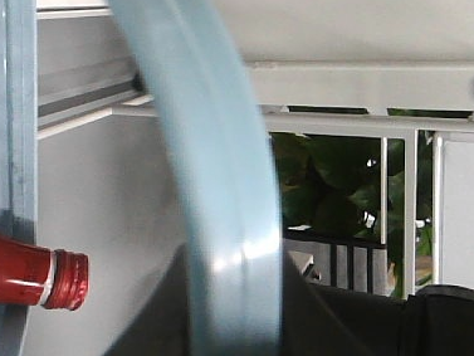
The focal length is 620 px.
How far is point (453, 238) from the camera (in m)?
1.194
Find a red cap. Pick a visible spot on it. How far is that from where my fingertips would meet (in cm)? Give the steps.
Where the fingertips would meet: at (231, 281), depth ≈ 12.0 cm
Red cap: at (71, 283), depth ≈ 31.4 cm
Forward = object depth - fingertip depth = 31.4 - 12.0 = 19.4 cm
Right of the fingertips ≈ -8.1 cm
Down from the fingertips ≈ 4.9 cm
Distance = √(forward² + right² + down²) = √(19.4² + (-8.1)² + 4.9²) = 21.6 cm
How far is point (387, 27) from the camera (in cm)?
147.9
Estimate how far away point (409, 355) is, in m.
0.449
